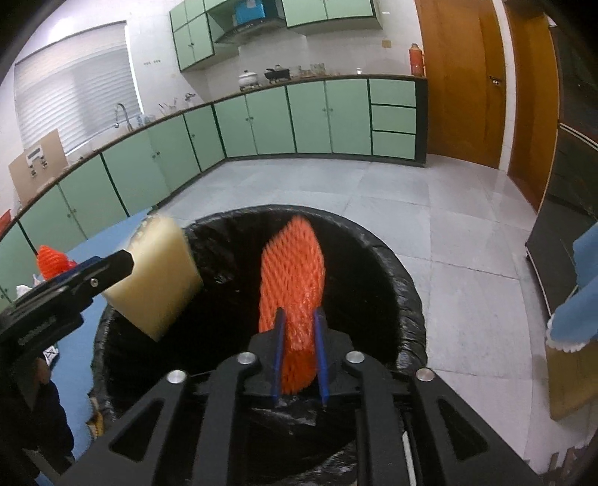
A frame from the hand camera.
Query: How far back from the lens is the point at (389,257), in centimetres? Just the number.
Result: 21.1
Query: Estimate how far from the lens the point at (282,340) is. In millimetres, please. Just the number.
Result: 93
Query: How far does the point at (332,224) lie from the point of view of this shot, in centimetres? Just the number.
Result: 26.0
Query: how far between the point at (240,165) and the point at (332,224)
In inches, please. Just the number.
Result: 90.9
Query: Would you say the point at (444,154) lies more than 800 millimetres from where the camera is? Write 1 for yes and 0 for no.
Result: 1
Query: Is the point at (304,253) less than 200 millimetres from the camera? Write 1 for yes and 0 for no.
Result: 1
